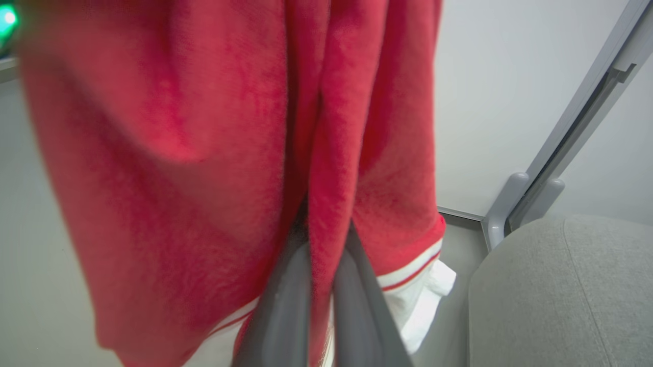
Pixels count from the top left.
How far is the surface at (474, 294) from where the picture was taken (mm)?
438
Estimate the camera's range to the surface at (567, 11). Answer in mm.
378
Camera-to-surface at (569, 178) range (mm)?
541
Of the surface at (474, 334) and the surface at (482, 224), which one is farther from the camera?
surface at (482, 224)
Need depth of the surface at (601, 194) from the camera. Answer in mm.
534
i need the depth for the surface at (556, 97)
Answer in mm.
455
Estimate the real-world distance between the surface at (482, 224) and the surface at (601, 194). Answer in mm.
258
